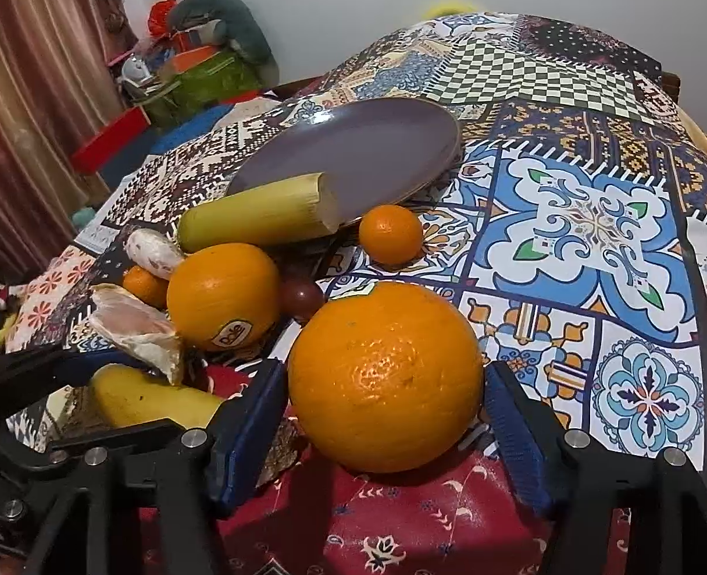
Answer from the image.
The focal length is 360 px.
- Compute the depth of the patterned cloth at (x=597, y=220) in camera coordinates.
A) 111.8 centimetres
B) 31.9 centimetres
C) 59.7 centimetres
D) 17.0 centimetres
- D)
- Compute the depth of the small dark red fruit at (x=303, y=297) in camera coordinates.
A) 17.4 centimetres
B) 3.8 centimetres
C) 8.1 centimetres
- A)
- Compute the depth of the spot at pixel (x=472, y=485) in camera coordinates.
A) 10.4 centimetres
B) 18.0 centimetres
- A)
- Compute the depth of the spot at pixel (x=508, y=310) in camera coordinates.
A) 8.0 centimetres
B) 4.3 centimetres
C) 14.6 centimetres
- C)
- Compute the depth of the spot at pixel (x=432, y=113) in camera coordinates.
A) 125.2 centimetres
B) 57.8 centimetres
C) 26.7 centimetres
D) 12.3 centimetres
- C)
- Compute the depth of the spot at pixel (x=333, y=104) in camera coordinates.
A) 42.5 centimetres
B) 75.1 centimetres
- A)
- What is the distance between the small dark red fruit at (x=303, y=297) and the spot at pixel (x=432, y=113), measured point to point?
A) 19.6 centimetres
B) 13.2 centimetres
C) 8.9 centimetres
D) 6.0 centimetres
- A)
- the spot at pixel (x=93, y=295) further than 40 centimetres from cam
A) Yes
B) No
- B)
